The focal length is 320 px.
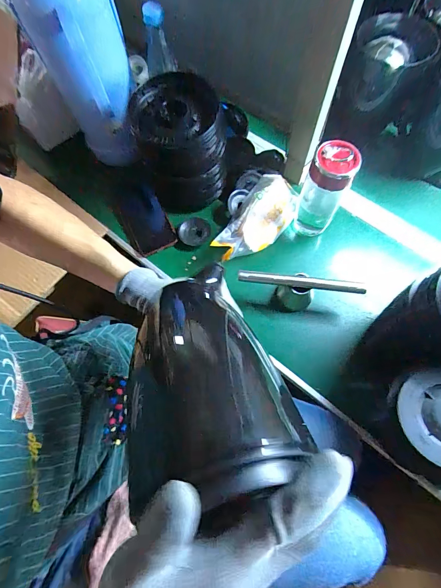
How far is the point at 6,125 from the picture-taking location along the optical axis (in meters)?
0.61

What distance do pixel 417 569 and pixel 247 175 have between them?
0.72 meters

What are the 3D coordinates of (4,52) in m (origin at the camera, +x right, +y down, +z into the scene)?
(-0.345, -0.386, 0.503)

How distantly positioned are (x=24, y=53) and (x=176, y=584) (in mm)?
664

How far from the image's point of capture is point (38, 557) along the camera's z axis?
0.941 feet

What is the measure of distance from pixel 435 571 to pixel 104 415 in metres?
0.55

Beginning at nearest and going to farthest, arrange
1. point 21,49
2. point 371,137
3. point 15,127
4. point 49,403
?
point 49,403 → point 21,49 → point 15,127 → point 371,137

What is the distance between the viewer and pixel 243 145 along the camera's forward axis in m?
0.67

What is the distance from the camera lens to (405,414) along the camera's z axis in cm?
35.4

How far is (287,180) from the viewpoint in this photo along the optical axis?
655mm

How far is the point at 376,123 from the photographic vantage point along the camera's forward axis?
67.0 cm

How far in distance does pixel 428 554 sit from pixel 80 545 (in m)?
0.52

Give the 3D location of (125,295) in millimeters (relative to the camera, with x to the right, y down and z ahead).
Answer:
(-107, 1, 354)

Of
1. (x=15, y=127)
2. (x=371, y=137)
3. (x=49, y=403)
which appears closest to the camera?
(x=49, y=403)

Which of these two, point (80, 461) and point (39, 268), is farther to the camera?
point (39, 268)

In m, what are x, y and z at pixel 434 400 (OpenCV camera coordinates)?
(0.243, 0.121, 0.359)

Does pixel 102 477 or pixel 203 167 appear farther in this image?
pixel 203 167

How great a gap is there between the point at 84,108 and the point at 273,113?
357 millimetres

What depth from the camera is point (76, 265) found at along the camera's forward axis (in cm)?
36.1

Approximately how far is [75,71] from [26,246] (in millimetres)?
303

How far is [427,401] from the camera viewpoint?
360mm

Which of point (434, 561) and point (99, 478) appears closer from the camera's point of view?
point (99, 478)

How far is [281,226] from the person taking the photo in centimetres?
59.1
